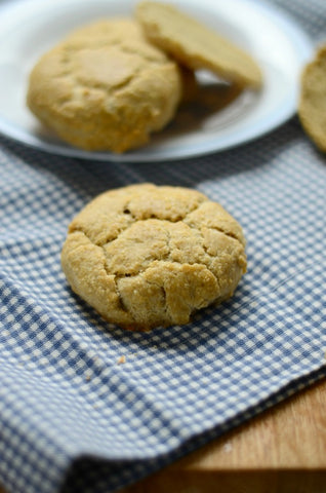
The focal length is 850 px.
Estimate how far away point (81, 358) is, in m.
0.363
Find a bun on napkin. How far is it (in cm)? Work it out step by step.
Position in the image: (154, 254)
Opposite edges: (62, 258), (244, 252)
Size in the image = √((244 − 62)² + (258 − 252)²) = 182 px
Actual size ≈ 8.3 cm
Distance = focal length × actual size / size in the image = 850 × 8.3 / 182 = 38.8 cm
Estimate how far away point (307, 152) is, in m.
0.495
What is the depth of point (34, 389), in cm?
34.4
